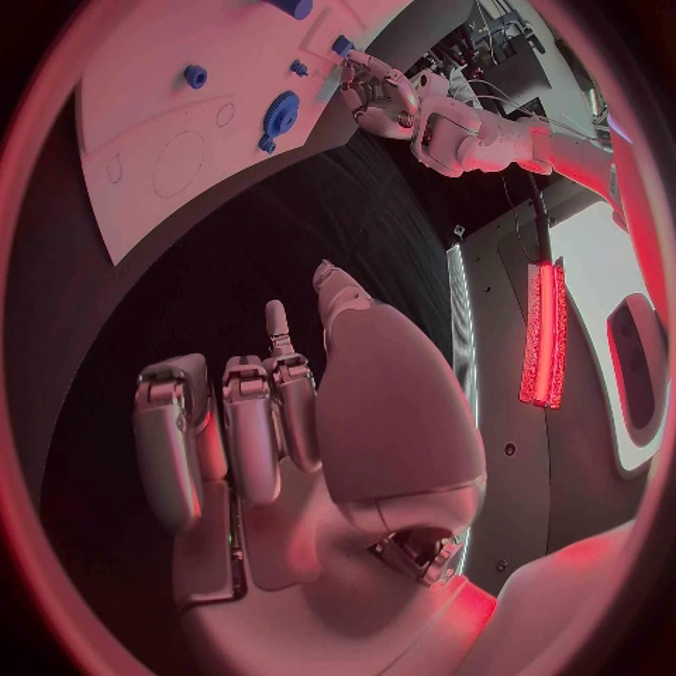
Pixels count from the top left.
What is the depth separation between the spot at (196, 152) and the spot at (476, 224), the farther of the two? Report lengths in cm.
226.6 centimeters
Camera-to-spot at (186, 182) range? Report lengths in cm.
15.1 centimeters
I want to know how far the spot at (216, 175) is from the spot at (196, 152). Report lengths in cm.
6.0 centimeters
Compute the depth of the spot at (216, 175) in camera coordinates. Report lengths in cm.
19.0 centimeters
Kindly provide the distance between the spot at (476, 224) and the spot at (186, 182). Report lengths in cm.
366.6 centimeters
